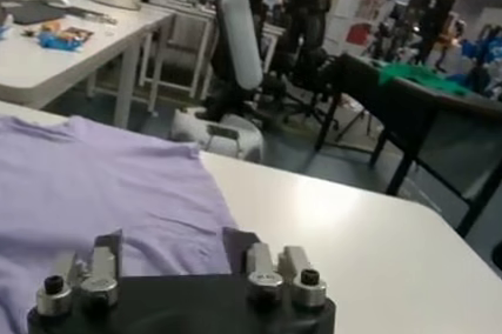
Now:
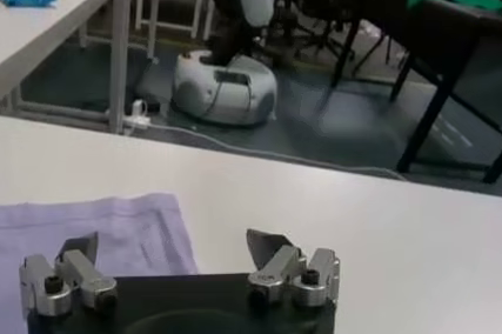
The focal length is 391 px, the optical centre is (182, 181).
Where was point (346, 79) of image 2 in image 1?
[328, 144]
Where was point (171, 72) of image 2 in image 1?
[168, 123]
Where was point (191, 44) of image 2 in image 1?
[188, 102]
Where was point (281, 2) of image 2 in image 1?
[273, 73]
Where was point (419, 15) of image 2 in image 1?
[388, 91]
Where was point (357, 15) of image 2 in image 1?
[339, 89]
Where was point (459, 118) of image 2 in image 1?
[428, 185]
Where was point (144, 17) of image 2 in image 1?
[147, 75]
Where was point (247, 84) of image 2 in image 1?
[236, 138]
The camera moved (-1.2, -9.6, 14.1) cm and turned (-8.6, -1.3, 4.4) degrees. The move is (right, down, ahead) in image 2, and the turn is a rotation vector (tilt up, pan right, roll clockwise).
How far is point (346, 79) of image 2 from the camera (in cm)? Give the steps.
In image 1: (328, 144)
Lens distortion: small
Without the rotation = (328, 144) rotated by (8.6, 1.3, -4.4) degrees = (337, 71)
Disparity in x = 337 - 346 = -9 px, too small to triangulate
Depth ≈ 308.2 cm
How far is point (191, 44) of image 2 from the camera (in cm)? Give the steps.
In image 1: (188, 102)
Lens distortion: small
Without the rotation = (188, 102) rotated by (8.6, 1.3, -4.4) degrees = (189, 38)
Disparity in y = 38 - 44 = -6 px, too small to triangulate
Depth ≈ 324.9 cm
